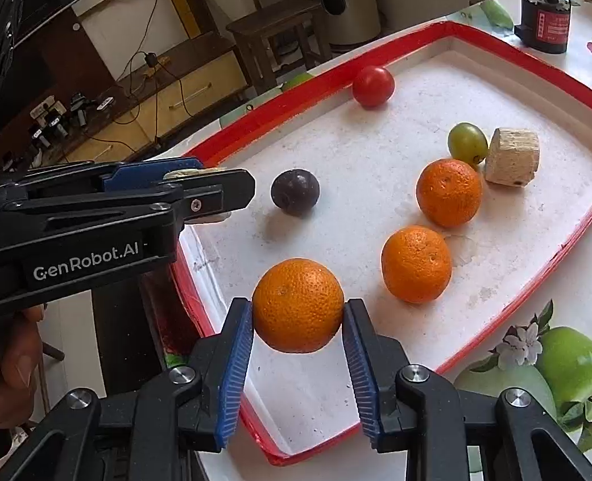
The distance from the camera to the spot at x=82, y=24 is 134.8 cm.
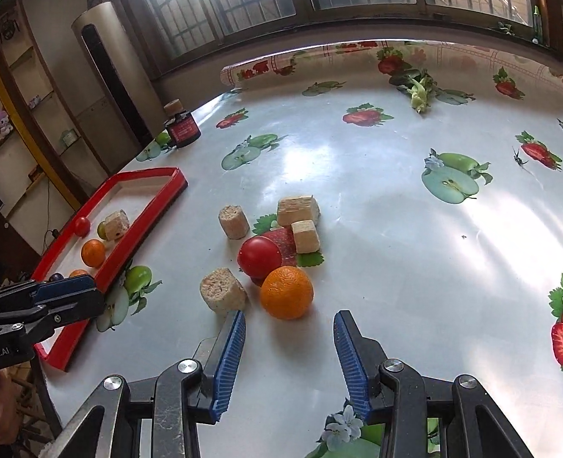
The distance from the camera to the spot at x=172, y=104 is 41.7 cm.
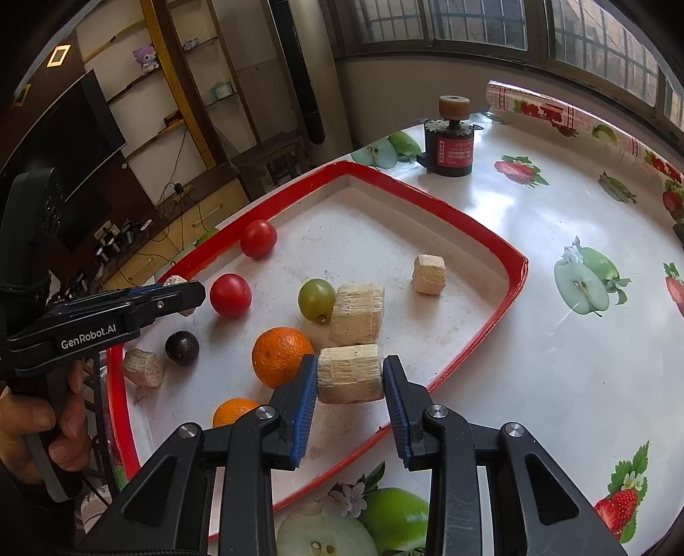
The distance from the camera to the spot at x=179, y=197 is 144.5 cm.
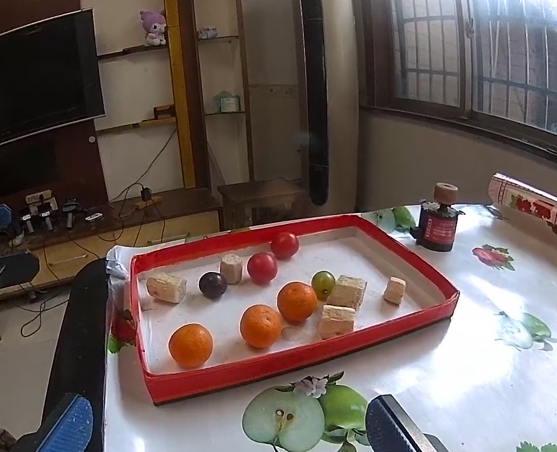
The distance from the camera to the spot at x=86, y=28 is 152.6 cm.
